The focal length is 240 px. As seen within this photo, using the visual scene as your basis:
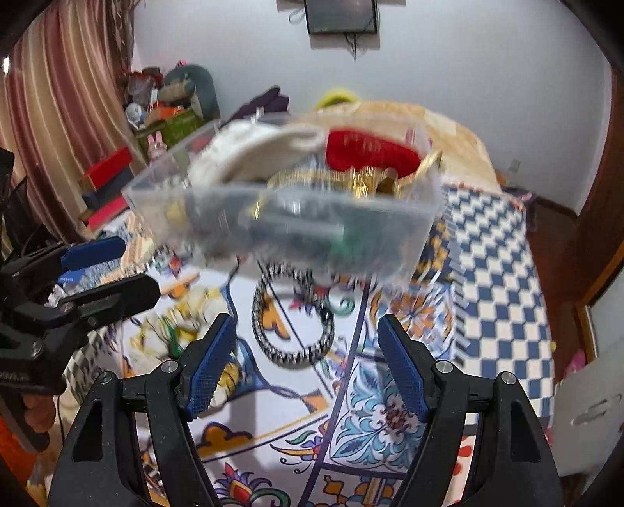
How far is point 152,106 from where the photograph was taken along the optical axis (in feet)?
3.923

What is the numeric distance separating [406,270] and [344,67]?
1506mm

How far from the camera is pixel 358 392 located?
0.118m

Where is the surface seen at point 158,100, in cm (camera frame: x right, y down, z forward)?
(-105.8, -114.6, 121.8)

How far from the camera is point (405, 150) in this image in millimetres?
152

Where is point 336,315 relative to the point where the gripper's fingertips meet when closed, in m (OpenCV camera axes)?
(0.019, 0.000, 0.023)

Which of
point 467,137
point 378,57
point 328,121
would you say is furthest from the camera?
point 378,57

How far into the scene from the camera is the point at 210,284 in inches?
7.30

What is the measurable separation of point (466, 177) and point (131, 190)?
661 millimetres

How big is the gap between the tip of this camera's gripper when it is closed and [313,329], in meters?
0.021

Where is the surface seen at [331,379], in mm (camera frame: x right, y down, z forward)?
(15, 69, 125)

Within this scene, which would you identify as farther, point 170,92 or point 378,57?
point 170,92

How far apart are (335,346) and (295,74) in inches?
63.89

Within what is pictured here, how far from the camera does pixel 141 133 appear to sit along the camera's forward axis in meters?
1.238

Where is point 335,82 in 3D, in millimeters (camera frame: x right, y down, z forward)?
(190, -1084, 1184)

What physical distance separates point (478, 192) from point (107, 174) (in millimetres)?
1279

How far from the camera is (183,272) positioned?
19.9 cm

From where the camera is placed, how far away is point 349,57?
1038mm

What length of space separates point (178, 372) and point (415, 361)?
3.32 inches

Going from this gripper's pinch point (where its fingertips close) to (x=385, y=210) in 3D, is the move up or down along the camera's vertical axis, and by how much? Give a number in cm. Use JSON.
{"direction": "up", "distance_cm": 6.0}

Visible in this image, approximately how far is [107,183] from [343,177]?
3.849 ft

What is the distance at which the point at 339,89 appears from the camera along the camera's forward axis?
3.989 feet

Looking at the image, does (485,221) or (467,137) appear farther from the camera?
(467,137)

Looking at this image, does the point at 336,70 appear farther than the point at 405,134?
Yes

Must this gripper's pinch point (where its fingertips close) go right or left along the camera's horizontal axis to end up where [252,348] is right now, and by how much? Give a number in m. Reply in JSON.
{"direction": "left", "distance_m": 0.034}

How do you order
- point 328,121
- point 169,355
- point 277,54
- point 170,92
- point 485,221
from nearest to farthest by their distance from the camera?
1. point 169,355
2. point 485,221
3. point 328,121
4. point 277,54
5. point 170,92

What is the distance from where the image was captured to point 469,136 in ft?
1.898
